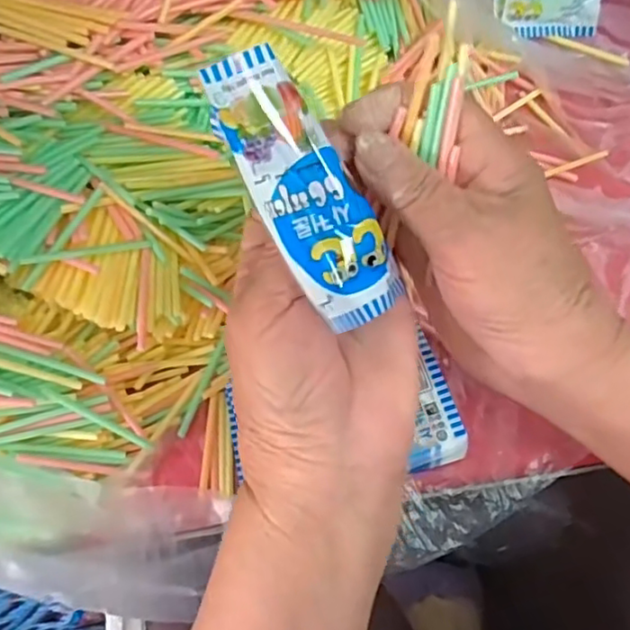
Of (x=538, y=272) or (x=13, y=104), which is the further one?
(x=13, y=104)

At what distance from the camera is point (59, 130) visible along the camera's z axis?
29.6 centimetres

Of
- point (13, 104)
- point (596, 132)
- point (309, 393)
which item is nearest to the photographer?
point (309, 393)

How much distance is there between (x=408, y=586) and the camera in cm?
53.8

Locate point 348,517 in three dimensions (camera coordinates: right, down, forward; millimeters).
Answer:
(12, 69, 208)

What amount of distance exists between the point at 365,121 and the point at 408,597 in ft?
1.478

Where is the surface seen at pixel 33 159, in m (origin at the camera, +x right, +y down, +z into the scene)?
(-0.135, -0.075, 0.292)

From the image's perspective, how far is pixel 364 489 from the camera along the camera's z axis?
0.687ft

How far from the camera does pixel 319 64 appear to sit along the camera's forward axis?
1.174 ft

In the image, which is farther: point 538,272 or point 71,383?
point 71,383

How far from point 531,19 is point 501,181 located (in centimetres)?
23.3

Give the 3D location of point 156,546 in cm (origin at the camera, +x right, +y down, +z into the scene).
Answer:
(-7.1, 10.3, 27.1)

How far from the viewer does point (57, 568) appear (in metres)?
0.244

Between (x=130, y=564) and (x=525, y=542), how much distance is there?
0.277 meters

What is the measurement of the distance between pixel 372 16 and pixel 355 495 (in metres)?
0.286

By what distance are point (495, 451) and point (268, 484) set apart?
0.467ft

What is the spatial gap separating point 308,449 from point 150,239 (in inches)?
6.35

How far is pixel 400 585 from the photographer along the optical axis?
54.1 cm

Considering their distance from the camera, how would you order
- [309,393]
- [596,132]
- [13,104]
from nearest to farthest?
1. [309,393]
2. [13,104]
3. [596,132]

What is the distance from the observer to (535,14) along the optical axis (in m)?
0.392

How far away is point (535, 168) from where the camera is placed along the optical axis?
0.749ft

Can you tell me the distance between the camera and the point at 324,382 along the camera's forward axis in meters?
0.209

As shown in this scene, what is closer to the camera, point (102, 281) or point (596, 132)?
point (102, 281)
